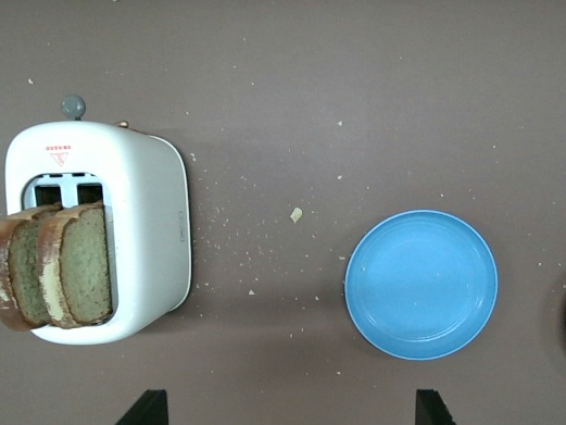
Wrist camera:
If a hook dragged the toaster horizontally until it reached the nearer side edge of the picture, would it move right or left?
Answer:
left
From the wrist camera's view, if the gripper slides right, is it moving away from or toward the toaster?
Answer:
away from
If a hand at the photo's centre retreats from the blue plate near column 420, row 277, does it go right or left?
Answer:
left
